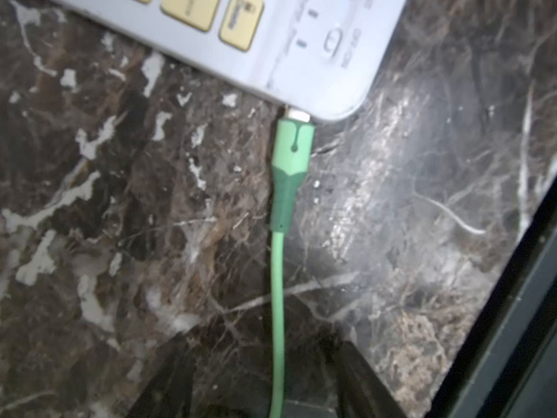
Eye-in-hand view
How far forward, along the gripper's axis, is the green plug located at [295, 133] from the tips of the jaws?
1.9 cm
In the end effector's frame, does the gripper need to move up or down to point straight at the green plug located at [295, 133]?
up
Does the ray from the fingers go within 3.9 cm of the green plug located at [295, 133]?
no
